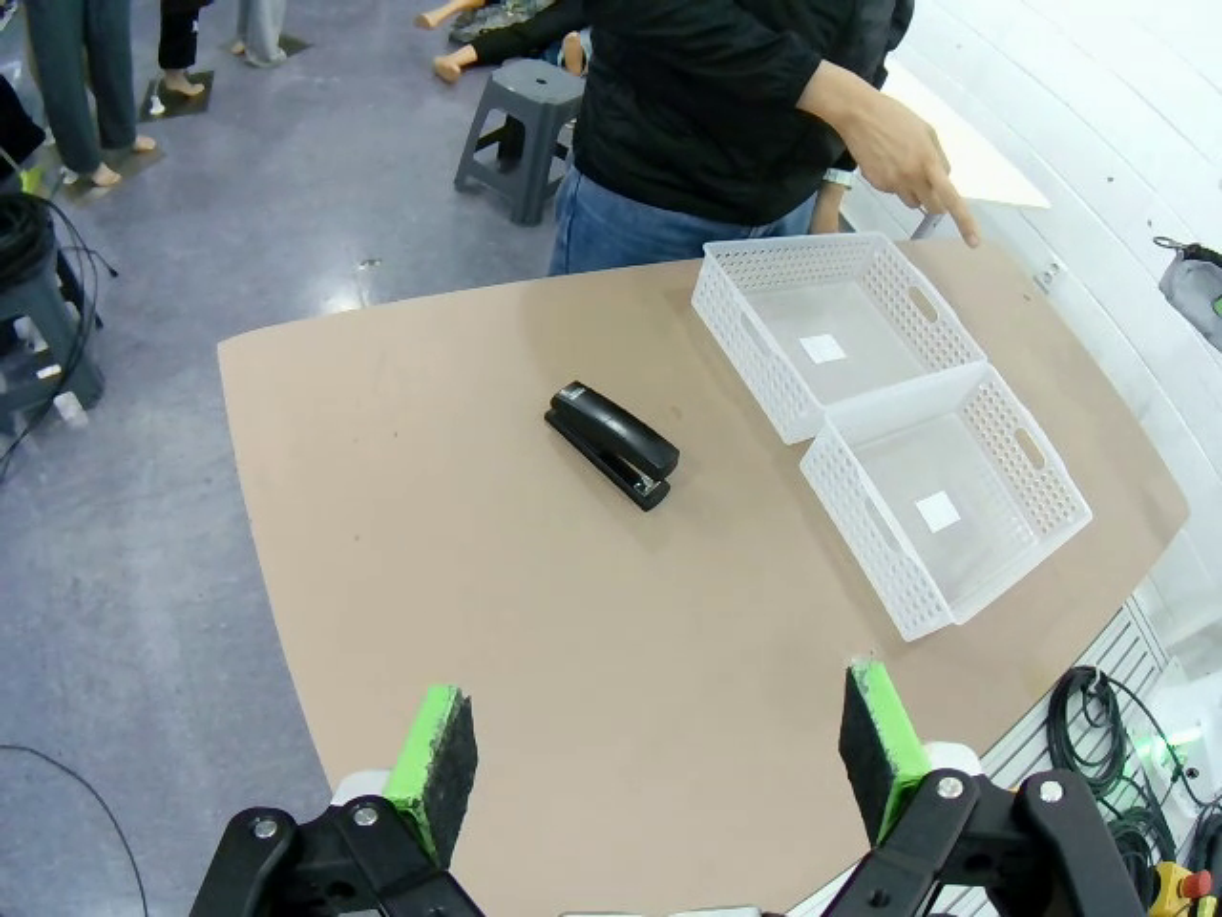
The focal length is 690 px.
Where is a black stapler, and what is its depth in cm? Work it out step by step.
Location: (625, 449)
Edges: (562, 390), (669, 488)
Span in the image = sqrt((669 - 562)^2 + (488 - 390)^2) = 145 px
Actual span: about 11.7 cm
Depth = focal length * actual span / span in the image = 690 * 11.7 / 145 = 55.7 cm
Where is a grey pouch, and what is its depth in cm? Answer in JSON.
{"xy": [1190, 285], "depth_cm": 60.4}
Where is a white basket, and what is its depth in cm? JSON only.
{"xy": [825, 319], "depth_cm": 75.3}
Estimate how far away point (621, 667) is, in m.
0.487
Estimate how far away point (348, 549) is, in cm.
47.2
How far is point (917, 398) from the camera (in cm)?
65.7
